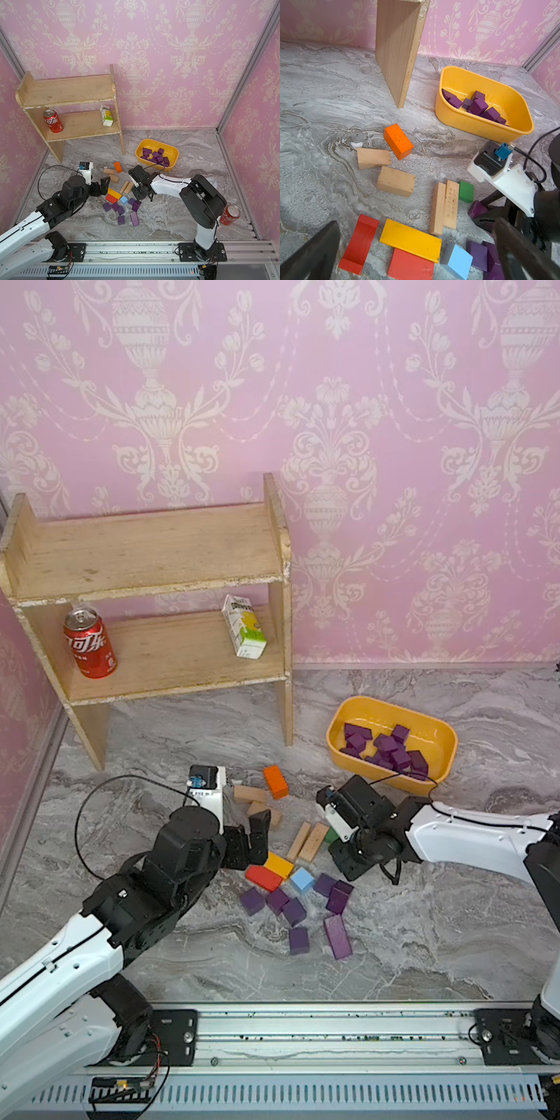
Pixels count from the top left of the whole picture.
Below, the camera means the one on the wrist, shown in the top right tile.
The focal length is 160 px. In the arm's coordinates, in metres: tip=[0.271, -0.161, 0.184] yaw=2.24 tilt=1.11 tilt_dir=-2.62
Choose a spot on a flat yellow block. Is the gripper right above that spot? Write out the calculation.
Flat yellow block: at (410, 236)
Where the gripper would land: (385, 244)
Offset right in the image: about 0.036 m
Offset up in the image: about 0.010 m
Image right, in the arm's axes = (cos(yaw), sin(yaw)) = (cos(2.24), sin(2.24)) = (-0.620, 0.784)
Image up, in the arm's axes = (-sin(yaw), cos(yaw)) = (-0.784, -0.620)
Move = offset right * image right + offset up * image up = 0.036 * (-0.620, 0.784) + 0.010 * (-0.784, -0.620) = (-0.030, 0.022) m
Target = tip + move = (0.271, -0.161) + (-0.030, 0.022) = (0.241, -0.139) m
Distance to move = sqrt((-0.030)^2 + 0.022^2) = 0.037 m
Lined up (within 0.02 m)? 0.037 >= 0.02, so no
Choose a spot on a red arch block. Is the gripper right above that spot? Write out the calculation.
Red arch block: at (360, 245)
Where the gripper would land: (385, 244)
Offset right in the image: about -0.033 m
Offset up in the image: about -0.001 m
Image right, in the arm's axes = (cos(yaw), sin(yaw)) = (cos(2.24), sin(2.24)) = (-0.620, 0.784)
Image up, in the arm's axes = (-sin(yaw), cos(yaw)) = (-0.784, -0.620)
Move = offset right * image right + offset up * image up = -0.033 * (-0.620, 0.784) + (-0.001) * (-0.784, -0.620) = (0.021, -0.025) m
Target = tip + move = (0.271, -0.161) + (0.021, -0.025) = (0.292, -0.186) m
Distance to move = sqrt(0.021^2 + (-0.025)^2) = 0.033 m
Lined up (within 0.02 m)? 0.033 >= 0.02, so no
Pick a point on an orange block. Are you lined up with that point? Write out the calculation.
Orange block: at (397, 141)
Where the gripper would land: (385, 244)
Offset right in the image: about 0.004 m
Offset up in the image: about 0.154 m
Image right, in the arm's axes = (cos(yaw), sin(yaw)) = (cos(2.24), sin(2.24)) = (-0.620, 0.784)
Image up, in the arm's axes = (-sin(yaw), cos(yaw)) = (-0.784, -0.620)
Move = offset right * image right + offset up * image up = 0.004 * (-0.620, 0.784) + 0.154 * (-0.784, -0.620) = (-0.123, -0.092) m
Target = tip + move = (0.271, -0.161) + (-0.123, -0.092) = (0.148, -0.253) m
Distance to move = sqrt((-0.123)^2 + (-0.092)^2) = 0.154 m
Lined up (within 0.02 m)? 0.154 >= 0.02, so no
